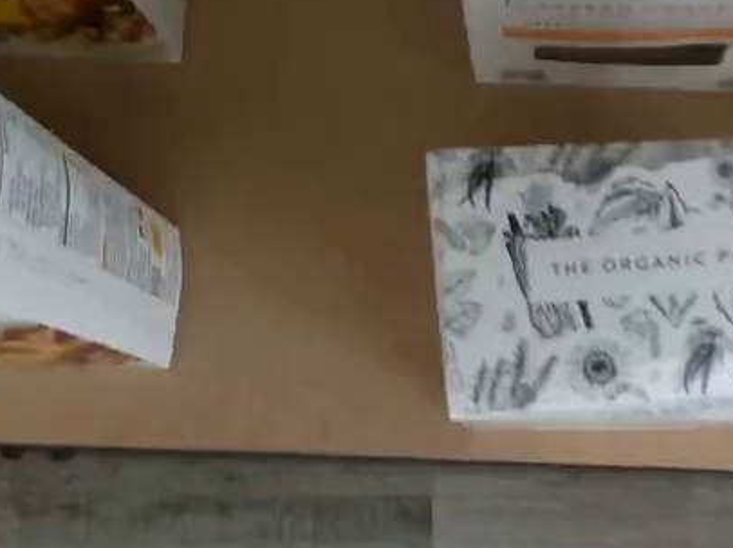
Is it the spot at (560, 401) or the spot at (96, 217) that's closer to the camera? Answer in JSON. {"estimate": "spot at (560, 401)"}
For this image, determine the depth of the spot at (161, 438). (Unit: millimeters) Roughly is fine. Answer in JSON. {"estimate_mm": 441}
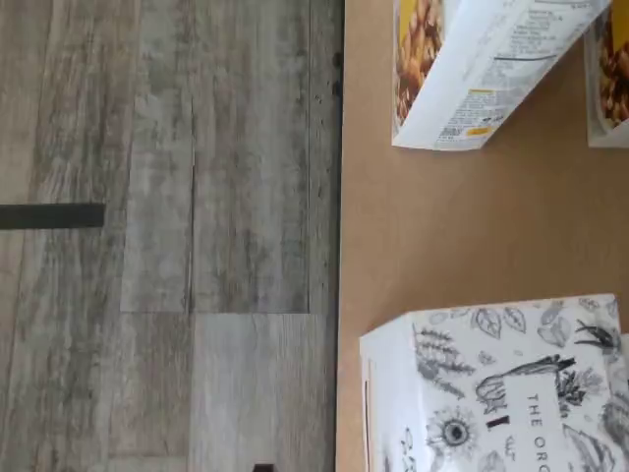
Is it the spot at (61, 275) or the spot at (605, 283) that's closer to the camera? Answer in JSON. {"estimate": "spot at (605, 283)"}
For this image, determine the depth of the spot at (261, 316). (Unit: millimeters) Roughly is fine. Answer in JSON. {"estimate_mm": 430}
